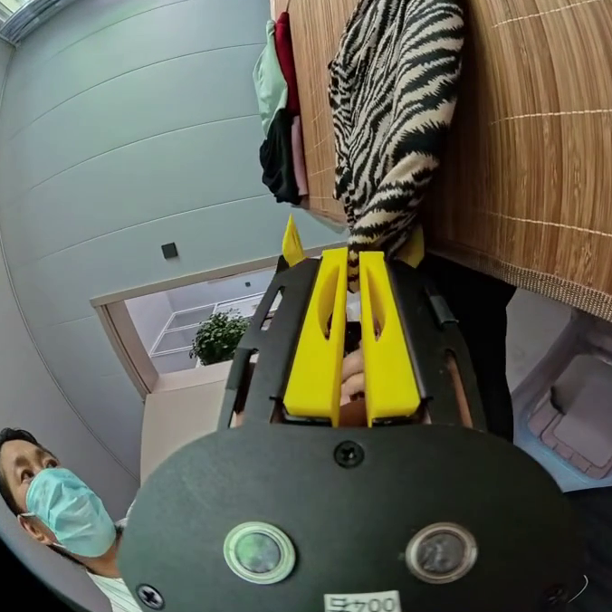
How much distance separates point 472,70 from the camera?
0.094 metres

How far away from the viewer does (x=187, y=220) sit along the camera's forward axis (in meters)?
1.392

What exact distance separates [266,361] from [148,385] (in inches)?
85.35

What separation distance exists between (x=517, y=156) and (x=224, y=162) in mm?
1533

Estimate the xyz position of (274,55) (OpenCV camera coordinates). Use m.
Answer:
(-0.138, -0.723, 0.519)

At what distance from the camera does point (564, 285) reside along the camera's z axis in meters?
0.095

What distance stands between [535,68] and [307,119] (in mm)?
600

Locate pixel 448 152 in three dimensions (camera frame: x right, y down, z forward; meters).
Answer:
(0.108, -0.118, 0.151)

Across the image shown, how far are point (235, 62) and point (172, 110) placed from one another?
1.537 feet

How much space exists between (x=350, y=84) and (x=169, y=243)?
58.79 inches

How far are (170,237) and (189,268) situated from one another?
8.67 inches

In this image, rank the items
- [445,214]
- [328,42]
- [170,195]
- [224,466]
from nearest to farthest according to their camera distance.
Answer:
[224,466] → [445,214] → [328,42] → [170,195]

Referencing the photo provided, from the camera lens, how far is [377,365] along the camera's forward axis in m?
0.072

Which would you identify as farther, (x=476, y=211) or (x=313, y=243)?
(x=313, y=243)

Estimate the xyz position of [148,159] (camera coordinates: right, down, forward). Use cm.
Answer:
(-96.5, -78.6, 119.0)

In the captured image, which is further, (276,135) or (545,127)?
(276,135)

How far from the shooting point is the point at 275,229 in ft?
5.021

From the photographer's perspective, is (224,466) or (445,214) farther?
(445,214)

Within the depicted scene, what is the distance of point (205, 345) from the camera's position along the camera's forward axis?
2399mm

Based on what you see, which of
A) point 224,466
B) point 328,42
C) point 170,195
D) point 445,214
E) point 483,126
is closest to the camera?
point 224,466

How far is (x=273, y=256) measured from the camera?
1.604 metres

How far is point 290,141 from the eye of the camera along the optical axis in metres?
0.633

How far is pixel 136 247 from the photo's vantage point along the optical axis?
4.534 ft
